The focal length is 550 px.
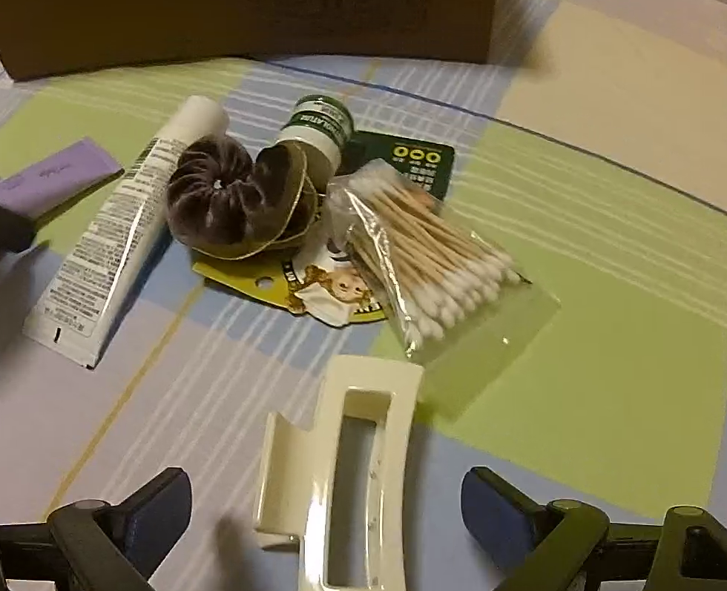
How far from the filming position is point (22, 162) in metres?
0.28

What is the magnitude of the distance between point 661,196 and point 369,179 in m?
0.15

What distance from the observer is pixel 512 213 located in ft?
0.80

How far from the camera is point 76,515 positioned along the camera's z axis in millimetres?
81

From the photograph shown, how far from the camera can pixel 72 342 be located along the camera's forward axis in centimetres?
20.9

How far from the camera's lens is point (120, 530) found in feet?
0.28

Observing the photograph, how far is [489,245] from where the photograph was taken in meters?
0.23

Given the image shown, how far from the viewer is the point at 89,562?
67 millimetres

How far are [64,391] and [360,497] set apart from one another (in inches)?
4.96

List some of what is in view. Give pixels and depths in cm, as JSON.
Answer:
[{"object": "cream hair clip", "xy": [352, 481], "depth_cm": 17.8}, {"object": "dark scrunchie", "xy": [226, 193], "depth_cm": 20.7}, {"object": "white tube", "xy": [115, 245], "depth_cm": 22.4}, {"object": "green bottle", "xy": [317, 127], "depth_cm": 23.7}]

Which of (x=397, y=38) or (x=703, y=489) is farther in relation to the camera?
(x=397, y=38)

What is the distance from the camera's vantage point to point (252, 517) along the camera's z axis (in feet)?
0.57

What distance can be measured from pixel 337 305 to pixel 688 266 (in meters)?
0.16

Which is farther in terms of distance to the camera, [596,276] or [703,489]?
[596,276]

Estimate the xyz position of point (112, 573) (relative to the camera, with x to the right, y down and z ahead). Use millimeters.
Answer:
(-35, 39, 65)

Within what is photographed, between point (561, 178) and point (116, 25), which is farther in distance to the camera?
point (116, 25)

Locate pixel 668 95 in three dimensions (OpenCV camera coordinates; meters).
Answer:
(0.195, -0.130, 0.299)

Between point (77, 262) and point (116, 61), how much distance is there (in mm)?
179
